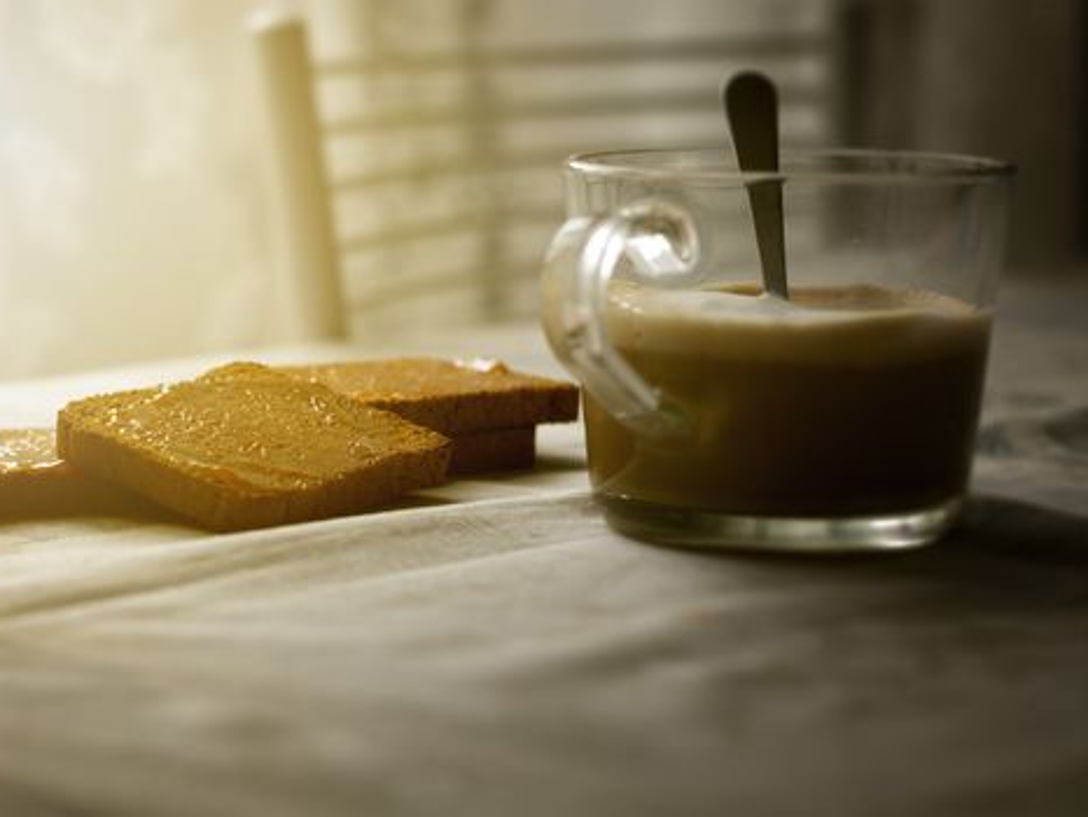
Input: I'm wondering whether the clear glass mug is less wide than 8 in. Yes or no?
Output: yes
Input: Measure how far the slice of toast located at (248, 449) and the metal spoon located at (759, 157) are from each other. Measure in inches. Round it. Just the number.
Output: 6
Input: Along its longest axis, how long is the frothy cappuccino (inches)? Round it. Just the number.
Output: 4
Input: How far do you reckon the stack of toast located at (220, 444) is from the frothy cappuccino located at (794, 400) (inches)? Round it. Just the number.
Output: 6
